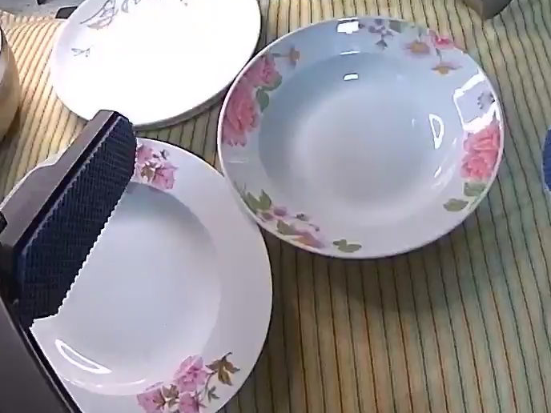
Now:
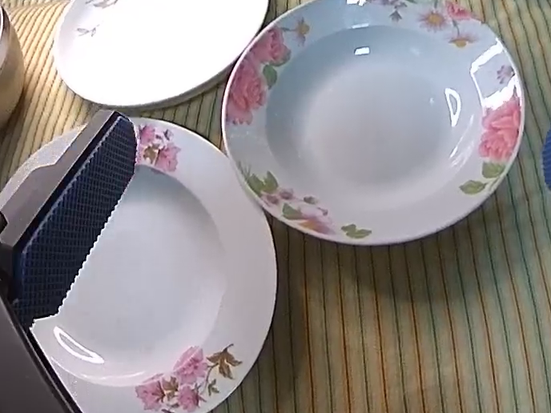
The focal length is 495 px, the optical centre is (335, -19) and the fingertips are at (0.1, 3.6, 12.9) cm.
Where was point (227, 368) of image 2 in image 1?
[226, 375]
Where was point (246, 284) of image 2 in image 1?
[241, 296]
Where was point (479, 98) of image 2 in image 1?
[461, 123]
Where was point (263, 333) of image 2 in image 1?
[259, 343]
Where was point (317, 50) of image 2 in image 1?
[308, 75]
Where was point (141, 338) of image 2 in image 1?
[140, 348]
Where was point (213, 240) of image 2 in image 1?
[209, 254]
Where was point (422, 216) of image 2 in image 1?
[408, 232]
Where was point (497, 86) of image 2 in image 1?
[478, 111]
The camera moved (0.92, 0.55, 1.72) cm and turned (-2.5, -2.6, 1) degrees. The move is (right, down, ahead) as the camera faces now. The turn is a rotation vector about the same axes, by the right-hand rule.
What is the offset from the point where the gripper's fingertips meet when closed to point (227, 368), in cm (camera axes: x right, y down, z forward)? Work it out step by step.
Same point in image 1: (226, 375)
Lens distortion: large, but it has little effect on this depth
Without the rotation = (226, 375) rotated by (2.5, 2.6, -1) degrees = (259, 339)
Parallax in x = 259 - 227 = 32 px
Pixels from centre = 259 - 335 = -76 px
Depth = (focal length · move right - pixels from centre · move ahead) / parallax = (495 · 0.92 - (-76) · 1.72) / 32 = (455.4 - (-130.72)) / 32 = 586.12 / 32 = 18.3 cm
Right of the camera ≈ -5.3 cm
Down from the camera ≈ 19.0 cm
From the fingertips = (right, down, depth) - fingertips = (-5.3, 19.0, 18.3) - (0.1, 3.6, 12.9) = (-5.4, 15.4, 5.4) cm
Between the fingers? no
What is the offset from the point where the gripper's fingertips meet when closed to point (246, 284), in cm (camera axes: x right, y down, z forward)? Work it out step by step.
Same point in image 1: (241, 296)
Lens distortion: large, but it has little effect on this depth
Without the rotation = (241, 296) rotated by (2.5, 2.6, -1) degrees = (271, 266)
Parallax in x = 271 - 246 = 25 px
Pixels from centre = 271 - 335 = -64 px
Depth = (focal length · move right - pixels from centre · move ahead) / parallax = (495 · 0.92 - (-64) · 1.72) / 25 = (455.4 - (-110.08)) / 25 = 565.48 / 25 = 22.6 cm
Right of the camera ≈ -4.8 cm
Down from the camera ≈ 16.2 cm
From the fingertips = (right, down, depth) - fingertips = (-4.8, 16.2, 22.6) - (0.1, 3.6, 12.9) = (-4.9, 12.6, 9.7) cm
Between the fingers? no
